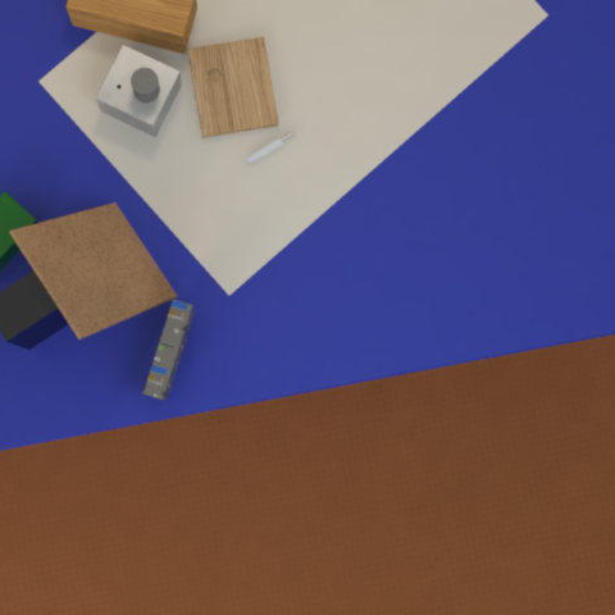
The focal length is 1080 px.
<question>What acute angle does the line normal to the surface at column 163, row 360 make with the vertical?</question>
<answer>0 degrees.</answer>
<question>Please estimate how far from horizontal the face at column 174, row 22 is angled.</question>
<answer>0 degrees.</answer>
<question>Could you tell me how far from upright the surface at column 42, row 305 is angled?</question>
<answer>90 degrees.</answer>
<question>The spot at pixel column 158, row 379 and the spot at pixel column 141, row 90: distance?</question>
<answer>285 millimetres.</answer>
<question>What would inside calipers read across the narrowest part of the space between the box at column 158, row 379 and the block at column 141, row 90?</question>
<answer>180 millimetres.</answer>
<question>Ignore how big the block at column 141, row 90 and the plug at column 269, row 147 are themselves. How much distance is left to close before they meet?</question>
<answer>96 millimetres.</answer>
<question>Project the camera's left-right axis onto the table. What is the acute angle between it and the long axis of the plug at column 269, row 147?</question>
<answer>32 degrees.</answer>
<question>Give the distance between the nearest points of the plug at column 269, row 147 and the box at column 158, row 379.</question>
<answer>166 millimetres.</answer>
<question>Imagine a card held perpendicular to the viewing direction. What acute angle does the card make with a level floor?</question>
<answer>7 degrees.</answer>
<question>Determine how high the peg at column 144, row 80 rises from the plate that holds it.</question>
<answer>30 millimetres.</answer>
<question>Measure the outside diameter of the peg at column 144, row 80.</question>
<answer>27 millimetres.</answer>
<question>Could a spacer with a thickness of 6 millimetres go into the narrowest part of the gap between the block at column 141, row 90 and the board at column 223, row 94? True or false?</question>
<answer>True.</answer>
